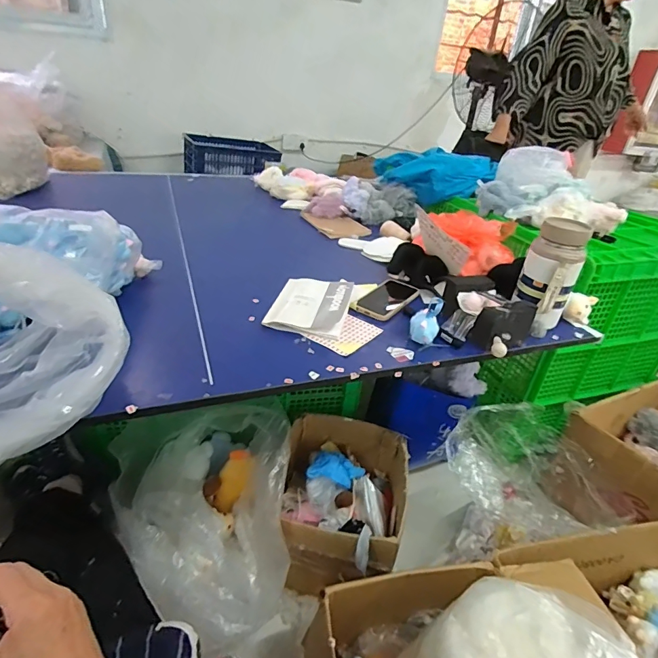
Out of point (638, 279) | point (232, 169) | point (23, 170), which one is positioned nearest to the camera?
point (638, 279)

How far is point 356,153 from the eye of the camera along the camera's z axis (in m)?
2.658

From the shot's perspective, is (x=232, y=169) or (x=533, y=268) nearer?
(x=533, y=268)

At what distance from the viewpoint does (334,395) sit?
41.86 inches

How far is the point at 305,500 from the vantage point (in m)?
0.909

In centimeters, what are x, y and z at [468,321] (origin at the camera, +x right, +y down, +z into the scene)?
(25.8, -1.4, 77.0)

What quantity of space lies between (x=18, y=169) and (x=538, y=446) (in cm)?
151.1

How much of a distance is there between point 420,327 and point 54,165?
155.9 centimetres

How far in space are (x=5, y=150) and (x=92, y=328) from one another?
961mm

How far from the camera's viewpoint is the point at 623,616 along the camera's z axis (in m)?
0.773

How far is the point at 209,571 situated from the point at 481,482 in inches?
20.74

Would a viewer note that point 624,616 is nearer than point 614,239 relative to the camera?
Yes

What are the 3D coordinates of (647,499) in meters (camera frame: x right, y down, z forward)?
(0.694, 0.372, 0.908)

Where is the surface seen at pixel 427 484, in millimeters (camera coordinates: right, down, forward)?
(277, 436, 1171)

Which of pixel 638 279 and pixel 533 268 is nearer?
pixel 533 268

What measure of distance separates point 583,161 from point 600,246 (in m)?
0.981

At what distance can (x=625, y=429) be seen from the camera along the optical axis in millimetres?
1266

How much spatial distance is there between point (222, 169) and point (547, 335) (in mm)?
2010

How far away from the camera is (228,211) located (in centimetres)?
129.5

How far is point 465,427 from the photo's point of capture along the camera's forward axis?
2.674 ft

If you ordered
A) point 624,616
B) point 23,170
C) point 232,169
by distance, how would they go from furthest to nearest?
point 232,169 > point 23,170 > point 624,616

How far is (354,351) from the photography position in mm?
703

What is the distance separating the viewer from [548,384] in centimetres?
108.4
